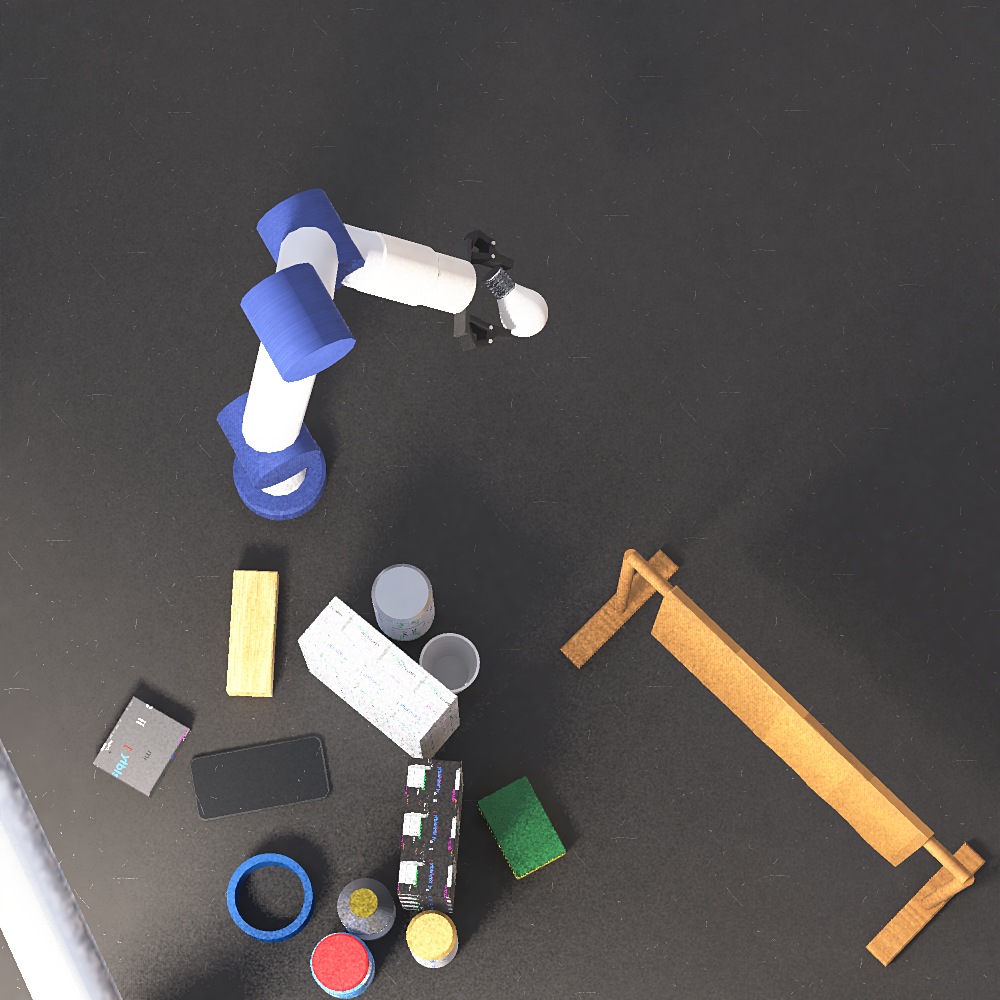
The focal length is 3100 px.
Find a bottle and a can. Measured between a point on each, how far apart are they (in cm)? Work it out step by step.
Bottle: at (366, 909), depth ≈ 325.9 cm
Can: at (403, 602), depth ≈ 334.7 cm
Offset in the image plane ≈ 32.2 cm
Depth offset = 334.7 - 325.9 = 8.8 cm
Total distance = √(offset in the image plane² + depth offset²) = √(32.2² + 8.8²) = 33.4 cm
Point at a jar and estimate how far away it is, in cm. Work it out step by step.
Position in the image: (342, 965)
Edges: (319, 942), (366, 988)
Size in the image = √((366 - 319)² + (988 - 942)²) = 66 px
True size ≈ 7.1 cm
Distance from the camera = focal length × true size / size in the image = 3100 × 7.1 / 66 = 333.5 cm
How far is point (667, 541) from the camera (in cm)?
348.6
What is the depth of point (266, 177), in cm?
357.6
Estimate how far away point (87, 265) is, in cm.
355.4
